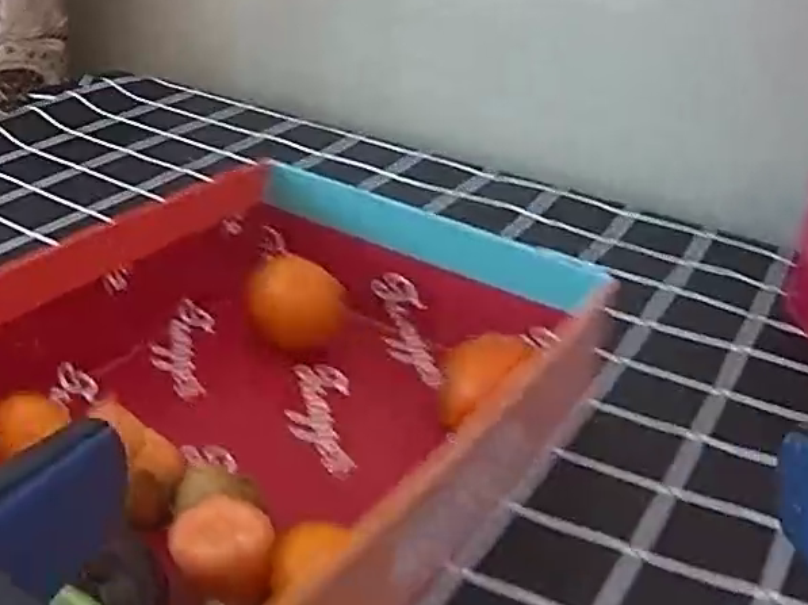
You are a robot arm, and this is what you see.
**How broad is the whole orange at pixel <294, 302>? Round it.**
about 4 cm

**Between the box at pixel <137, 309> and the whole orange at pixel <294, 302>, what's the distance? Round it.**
about 6 cm

